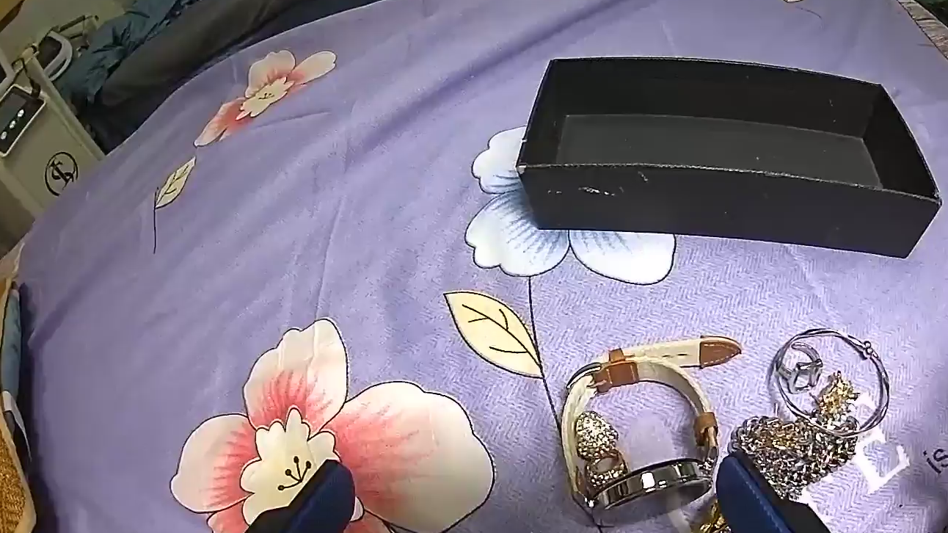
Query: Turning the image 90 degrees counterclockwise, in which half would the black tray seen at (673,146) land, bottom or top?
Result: Top.
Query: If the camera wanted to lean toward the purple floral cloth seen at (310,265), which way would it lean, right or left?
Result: Left.
